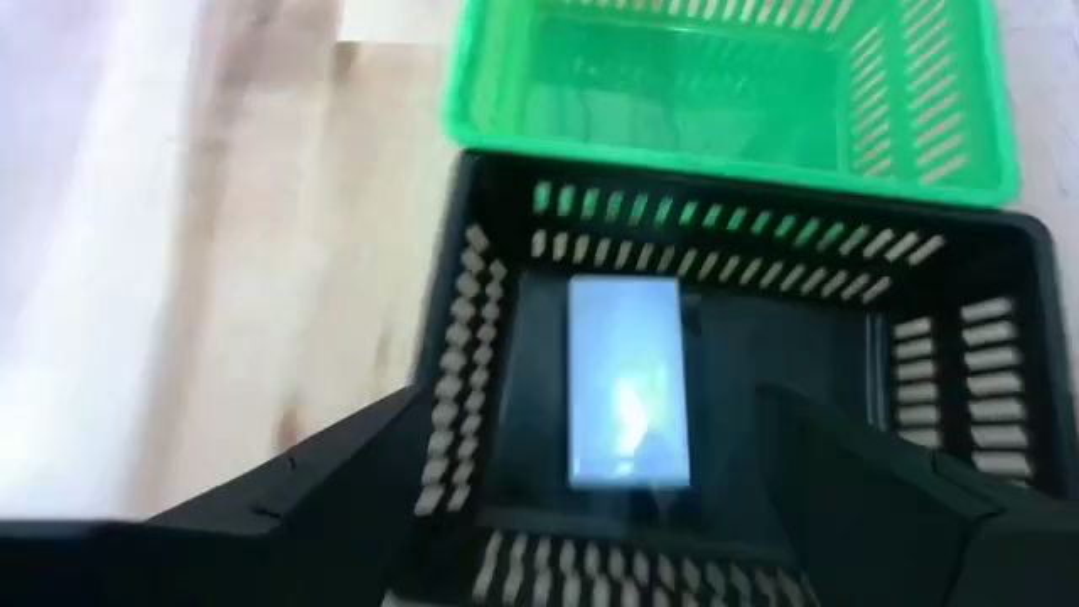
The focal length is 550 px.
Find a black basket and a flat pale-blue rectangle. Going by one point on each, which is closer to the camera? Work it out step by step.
Black basket: pixel (450, 365), depth: about 14.0 cm
Flat pale-blue rectangle: pixel (628, 405), depth: about 16.2 cm
Comparison: 14.0 < 16.2
Closer to the camera: black basket
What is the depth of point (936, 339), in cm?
16.3
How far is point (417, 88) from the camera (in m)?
0.212
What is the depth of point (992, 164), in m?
0.145
